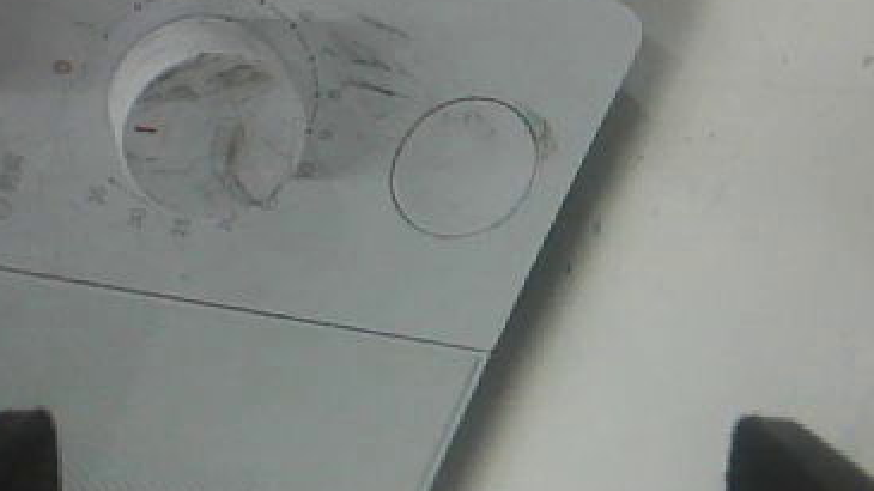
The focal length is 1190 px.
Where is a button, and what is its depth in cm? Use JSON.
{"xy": [460, 166], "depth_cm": 27.2}
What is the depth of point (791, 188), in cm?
24.5
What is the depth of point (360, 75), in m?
0.25
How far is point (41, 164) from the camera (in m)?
0.24
